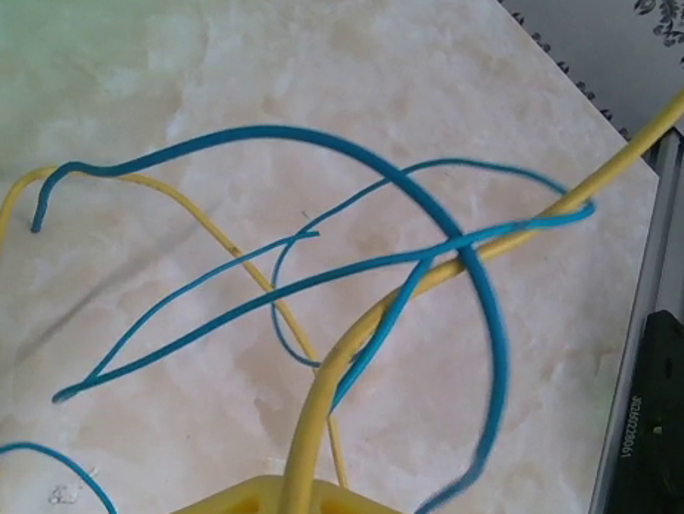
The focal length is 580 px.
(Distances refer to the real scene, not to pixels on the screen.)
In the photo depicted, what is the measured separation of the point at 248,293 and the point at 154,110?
8.9 centimetres

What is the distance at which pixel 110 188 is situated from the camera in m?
0.22

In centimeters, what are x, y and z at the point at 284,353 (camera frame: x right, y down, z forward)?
(-2.4, 4.0, 23.6)

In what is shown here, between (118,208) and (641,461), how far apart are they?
297 mm

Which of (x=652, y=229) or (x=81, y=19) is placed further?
(x=652, y=229)

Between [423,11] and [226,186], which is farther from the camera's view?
[423,11]

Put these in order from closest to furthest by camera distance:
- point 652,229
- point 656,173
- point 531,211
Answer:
1. point 531,211
2. point 652,229
3. point 656,173

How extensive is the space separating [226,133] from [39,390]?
13.6 cm

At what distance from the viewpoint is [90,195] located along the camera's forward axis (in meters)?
0.21

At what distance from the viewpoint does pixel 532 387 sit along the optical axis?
31.2 centimetres

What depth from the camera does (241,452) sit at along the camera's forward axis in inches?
8.21

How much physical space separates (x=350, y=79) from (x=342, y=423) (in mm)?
188

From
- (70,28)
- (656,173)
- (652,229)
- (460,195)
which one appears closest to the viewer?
(70,28)

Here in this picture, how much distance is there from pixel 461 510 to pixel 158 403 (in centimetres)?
14.3

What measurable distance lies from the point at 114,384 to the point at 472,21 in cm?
35.1

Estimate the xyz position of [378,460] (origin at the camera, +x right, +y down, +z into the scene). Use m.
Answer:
(0.015, 0.085, 0.241)

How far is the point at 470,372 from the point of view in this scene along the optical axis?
0.29m

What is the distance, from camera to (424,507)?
0.24 metres

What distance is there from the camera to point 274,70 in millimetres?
296

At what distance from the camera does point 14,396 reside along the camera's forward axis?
0.17 metres

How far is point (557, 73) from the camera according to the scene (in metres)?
0.46

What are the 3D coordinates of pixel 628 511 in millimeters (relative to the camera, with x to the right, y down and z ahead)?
(146, 131, 302)

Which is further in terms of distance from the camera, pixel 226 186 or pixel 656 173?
pixel 656 173
